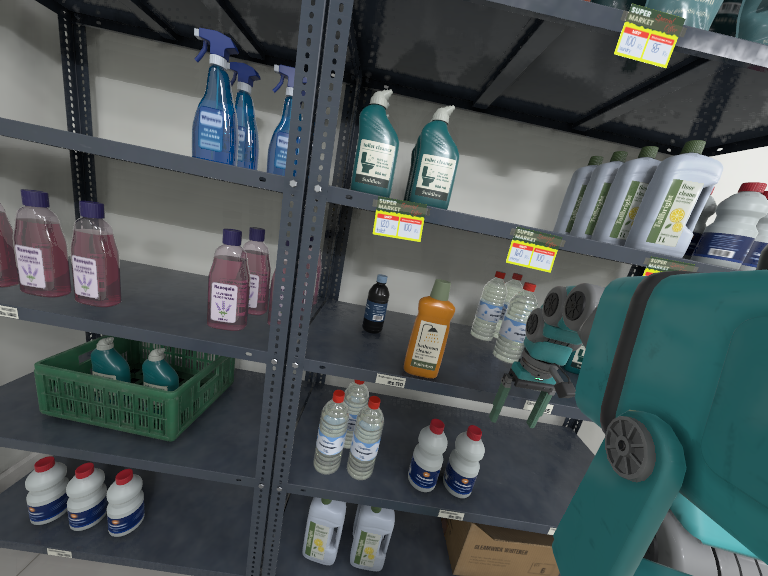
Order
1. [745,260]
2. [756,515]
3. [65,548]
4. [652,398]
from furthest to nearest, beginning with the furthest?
[65,548]
[745,260]
[652,398]
[756,515]

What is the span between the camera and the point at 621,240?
73.7 cm

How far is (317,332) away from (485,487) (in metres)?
0.71

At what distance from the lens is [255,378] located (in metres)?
1.13

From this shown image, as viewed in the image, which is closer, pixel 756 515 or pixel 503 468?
pixel 756 515

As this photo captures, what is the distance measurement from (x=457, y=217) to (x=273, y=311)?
44.7 centimetres

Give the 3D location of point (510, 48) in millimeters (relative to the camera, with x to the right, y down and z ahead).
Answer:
(286, -541, 619)

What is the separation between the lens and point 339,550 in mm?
945

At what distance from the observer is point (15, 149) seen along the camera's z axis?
2.786 ft

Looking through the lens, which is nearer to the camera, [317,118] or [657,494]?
[657,494]

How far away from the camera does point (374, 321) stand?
0.83m

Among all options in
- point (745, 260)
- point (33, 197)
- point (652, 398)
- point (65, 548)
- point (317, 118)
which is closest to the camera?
point (652, 398)

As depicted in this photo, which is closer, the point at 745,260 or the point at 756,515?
the point at 756,515

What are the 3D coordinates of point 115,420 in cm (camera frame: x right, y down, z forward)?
(-76.7, 37.8, 78.4)

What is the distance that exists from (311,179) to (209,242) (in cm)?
75.8

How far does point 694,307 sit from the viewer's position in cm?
12.3

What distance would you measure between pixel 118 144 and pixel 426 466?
40.58 inches

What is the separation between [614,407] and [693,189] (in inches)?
31.45

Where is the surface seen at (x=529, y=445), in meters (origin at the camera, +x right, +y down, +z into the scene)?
(0.566, 0.612, 1.067)

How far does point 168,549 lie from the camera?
86.0 cm

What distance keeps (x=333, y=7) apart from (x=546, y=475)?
4.530 ft

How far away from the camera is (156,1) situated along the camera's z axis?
0.71 metres

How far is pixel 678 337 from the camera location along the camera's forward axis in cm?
12.7
